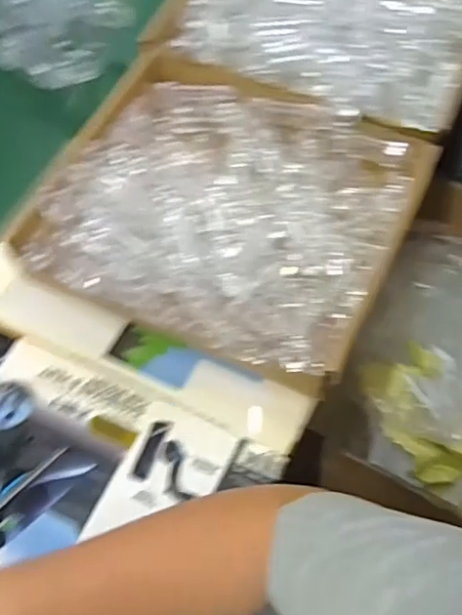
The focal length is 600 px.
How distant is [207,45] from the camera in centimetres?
64.8

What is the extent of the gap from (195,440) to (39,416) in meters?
0.13

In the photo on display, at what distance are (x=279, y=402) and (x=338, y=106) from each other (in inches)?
11.70

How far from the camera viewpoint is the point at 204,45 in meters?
0.65

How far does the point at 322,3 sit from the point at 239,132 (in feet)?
0.58

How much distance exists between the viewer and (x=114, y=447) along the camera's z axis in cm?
49.1

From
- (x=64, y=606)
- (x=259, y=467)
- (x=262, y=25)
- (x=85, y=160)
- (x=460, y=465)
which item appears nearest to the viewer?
(x=64, y=606)

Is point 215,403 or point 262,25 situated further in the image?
point 262,25

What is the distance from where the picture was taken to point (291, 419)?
49.2 cm

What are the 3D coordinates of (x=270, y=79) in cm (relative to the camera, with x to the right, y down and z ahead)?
(4.2, -22.9, 63.6)

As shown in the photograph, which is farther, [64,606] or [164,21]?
[164,21]

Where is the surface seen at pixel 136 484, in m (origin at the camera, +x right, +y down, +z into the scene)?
(-0.075, 0.143, 0.472)

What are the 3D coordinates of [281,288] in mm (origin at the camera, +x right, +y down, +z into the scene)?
(43, -14, 501)

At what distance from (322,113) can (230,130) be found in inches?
3.61

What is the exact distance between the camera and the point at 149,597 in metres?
0.33

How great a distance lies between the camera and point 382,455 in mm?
741

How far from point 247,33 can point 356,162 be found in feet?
0.59

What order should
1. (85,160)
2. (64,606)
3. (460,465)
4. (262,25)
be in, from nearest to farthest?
(64,606)
(85,160)
(262,25)
(460,465)

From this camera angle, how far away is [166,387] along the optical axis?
0.51 meters

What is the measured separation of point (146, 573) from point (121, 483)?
146mm

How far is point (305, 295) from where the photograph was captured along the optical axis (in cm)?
50.5

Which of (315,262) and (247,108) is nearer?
(315,262)

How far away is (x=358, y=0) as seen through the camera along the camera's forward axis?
0.65m
